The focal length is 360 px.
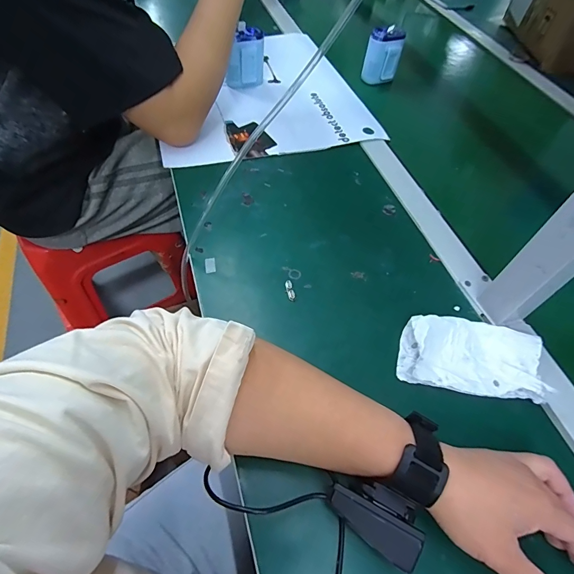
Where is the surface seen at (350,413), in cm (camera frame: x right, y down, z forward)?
(4.7, 9.4, 27.0)

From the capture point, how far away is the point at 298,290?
410 millimetres

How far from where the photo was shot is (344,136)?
58.4 centimetres

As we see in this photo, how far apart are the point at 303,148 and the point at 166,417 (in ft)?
1.48

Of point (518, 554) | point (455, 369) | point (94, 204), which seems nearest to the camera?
point (518, 554)

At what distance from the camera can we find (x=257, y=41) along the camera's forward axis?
60.3 cm

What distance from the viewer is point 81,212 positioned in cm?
64.2

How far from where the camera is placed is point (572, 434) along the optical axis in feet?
1.12

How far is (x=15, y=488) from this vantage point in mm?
154

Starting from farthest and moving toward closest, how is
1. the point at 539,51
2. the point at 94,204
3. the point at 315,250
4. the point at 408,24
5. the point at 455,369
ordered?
the point at 408,24, the point at 539,51, the point at 94,204, the point at 315,250, the point at 455,369

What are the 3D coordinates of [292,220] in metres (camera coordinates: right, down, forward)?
(0.007, -0.086, 0.474)

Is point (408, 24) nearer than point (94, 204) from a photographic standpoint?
No

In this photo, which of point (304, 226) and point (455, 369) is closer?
point (455, 369)

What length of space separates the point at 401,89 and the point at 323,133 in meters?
0.64

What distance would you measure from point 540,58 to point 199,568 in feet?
3.64

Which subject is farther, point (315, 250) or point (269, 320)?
point (315, 250)

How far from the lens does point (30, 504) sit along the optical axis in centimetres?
16.0

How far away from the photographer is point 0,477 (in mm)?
151

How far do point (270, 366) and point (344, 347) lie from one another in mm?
119

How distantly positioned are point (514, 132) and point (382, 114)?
1.277ft

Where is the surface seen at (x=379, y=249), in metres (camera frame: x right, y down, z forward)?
(0.115, -0.047, 0.454)

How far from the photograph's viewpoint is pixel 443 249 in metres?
0.46

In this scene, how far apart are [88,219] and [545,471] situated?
28.23 inches
